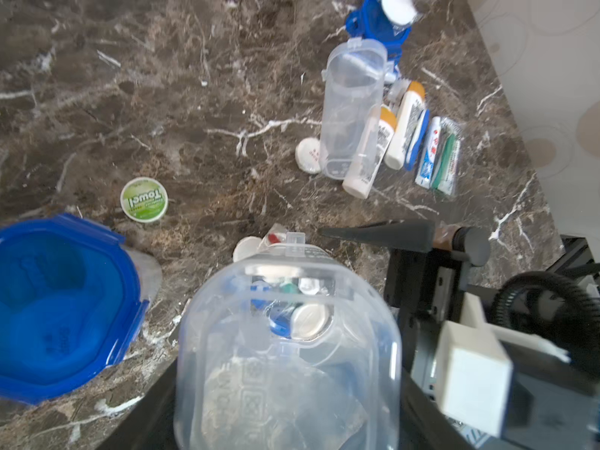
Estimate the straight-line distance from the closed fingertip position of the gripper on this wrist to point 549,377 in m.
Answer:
0.10

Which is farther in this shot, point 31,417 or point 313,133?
point 313,133

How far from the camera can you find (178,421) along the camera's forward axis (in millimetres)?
67

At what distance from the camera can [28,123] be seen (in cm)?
23.7

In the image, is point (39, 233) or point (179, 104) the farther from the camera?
point (179, 104)

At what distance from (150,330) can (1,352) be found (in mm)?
154

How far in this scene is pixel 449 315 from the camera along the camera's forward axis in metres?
0.18

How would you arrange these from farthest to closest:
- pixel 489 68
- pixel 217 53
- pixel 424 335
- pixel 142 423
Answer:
pixel 489 68 → pixel 217 53 → pixel 424 335 → pixel 142 423

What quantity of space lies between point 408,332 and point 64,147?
0.36 m

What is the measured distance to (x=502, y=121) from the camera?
50.4 centimetres

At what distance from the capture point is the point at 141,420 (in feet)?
0.21

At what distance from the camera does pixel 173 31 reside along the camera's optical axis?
0.985ft

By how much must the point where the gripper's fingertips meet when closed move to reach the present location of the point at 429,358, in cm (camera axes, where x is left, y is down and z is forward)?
(-9.4, 3.5, 8.4)

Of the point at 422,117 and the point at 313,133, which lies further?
the point at 422,117

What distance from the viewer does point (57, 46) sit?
0.832 ft

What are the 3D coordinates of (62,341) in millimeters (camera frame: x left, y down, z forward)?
(123, 56, 121)

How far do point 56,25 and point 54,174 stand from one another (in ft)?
0.51

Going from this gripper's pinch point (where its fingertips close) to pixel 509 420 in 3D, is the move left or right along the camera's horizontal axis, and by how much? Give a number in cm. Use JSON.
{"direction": "right", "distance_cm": 8.6}

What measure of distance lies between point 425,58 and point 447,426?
20.75 inches

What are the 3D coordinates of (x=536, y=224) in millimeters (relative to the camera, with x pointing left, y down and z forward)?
(-442, 0, 507)

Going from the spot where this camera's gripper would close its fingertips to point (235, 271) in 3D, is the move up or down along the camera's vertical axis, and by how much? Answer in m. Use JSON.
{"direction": "up", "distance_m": 0.038}

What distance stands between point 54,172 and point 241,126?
0.674 feet

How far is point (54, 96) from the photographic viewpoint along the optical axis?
9.76 inches

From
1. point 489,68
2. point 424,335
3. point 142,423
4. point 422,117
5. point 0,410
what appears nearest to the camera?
point 142,423

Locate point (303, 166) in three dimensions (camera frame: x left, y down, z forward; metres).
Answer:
(-0.003, -0.072, 0.336)

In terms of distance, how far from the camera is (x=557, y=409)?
3.86 inches

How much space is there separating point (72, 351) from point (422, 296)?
22.6 centimetres
